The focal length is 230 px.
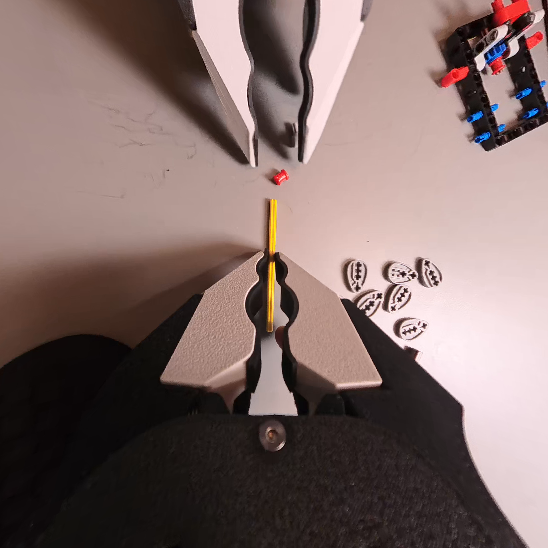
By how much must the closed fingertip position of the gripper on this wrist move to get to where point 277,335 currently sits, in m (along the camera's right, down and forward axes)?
(0.002, 0.056, 0.001)

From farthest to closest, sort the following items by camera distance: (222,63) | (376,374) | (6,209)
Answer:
(6,209), (222,63), (376,374)

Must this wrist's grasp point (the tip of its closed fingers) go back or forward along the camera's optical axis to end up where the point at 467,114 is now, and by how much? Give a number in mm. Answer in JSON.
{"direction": "forward", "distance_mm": 23}

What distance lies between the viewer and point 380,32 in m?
0.165

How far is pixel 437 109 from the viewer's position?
172 mm

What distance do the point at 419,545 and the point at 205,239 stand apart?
0.148 meters

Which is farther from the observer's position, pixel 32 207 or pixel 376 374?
pixel 32 207

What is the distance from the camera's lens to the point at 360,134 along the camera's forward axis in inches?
6.45

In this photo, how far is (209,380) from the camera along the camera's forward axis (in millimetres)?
64

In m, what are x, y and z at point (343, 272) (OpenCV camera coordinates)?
(0.049, -0.001, 0.163)

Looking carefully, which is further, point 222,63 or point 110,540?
point 222,63

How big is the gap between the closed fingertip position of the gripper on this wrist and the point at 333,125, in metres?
0.099

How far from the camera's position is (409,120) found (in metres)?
0.169

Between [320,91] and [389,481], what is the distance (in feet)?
0.484

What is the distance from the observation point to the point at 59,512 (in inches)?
1.66

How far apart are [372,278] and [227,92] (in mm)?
142

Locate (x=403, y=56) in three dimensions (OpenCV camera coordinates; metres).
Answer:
(0.094, -0.158, 0.168)

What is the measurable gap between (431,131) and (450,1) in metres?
0.099

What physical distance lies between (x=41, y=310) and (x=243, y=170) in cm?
15.0

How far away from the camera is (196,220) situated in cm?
14.9

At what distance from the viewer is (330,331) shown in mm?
79

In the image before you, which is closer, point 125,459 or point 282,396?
point 125,459

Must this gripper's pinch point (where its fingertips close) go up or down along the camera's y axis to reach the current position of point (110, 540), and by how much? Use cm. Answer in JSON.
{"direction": "down", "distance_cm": 5.7}

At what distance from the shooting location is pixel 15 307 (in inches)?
5.30

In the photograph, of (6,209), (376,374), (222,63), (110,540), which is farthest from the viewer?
(6,209)

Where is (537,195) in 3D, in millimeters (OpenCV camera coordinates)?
(213, -63, 186)

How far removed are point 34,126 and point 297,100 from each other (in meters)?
0.161
